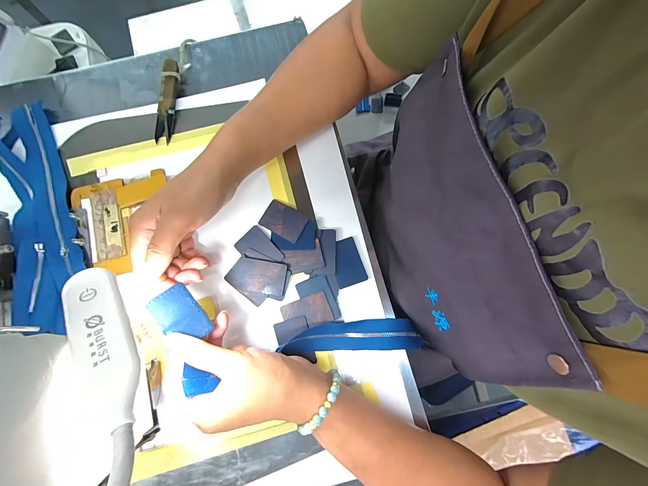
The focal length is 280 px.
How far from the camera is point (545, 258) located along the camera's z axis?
0.571ft

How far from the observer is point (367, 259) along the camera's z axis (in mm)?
318

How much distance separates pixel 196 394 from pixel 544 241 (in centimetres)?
26.8

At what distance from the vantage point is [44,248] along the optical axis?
294 mm

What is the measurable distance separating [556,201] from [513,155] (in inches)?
1.65

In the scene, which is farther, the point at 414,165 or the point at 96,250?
the point at 96,250

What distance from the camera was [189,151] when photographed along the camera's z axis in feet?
1.130

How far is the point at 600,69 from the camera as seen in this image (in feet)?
0.460

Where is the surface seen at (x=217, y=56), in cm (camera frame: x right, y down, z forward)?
(-14.0, -24.6, 36.5)

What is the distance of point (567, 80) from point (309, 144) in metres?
0.244

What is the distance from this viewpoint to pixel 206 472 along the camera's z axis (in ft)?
0.899

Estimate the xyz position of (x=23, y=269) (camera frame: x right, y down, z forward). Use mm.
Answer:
(-311, 27, 286)

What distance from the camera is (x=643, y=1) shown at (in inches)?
4.91

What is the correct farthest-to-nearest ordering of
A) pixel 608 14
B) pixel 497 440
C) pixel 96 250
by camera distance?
pixel 497 440
pixel 96 250
pixel 608 14

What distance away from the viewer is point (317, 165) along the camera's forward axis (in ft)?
1.117

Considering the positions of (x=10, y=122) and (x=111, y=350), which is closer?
(x=111, y=350)

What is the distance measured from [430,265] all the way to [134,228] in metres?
0.256

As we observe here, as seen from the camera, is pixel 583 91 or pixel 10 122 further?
pixel 10 122

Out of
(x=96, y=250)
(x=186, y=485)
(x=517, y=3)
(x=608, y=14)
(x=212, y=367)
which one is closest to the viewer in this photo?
(x=608, y=14)

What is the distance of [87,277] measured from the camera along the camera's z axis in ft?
0.594

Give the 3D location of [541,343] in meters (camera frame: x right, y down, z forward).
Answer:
(0.140, 0.065, 0.179)

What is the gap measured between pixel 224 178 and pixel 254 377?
0.570 ft

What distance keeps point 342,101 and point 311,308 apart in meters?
0.233
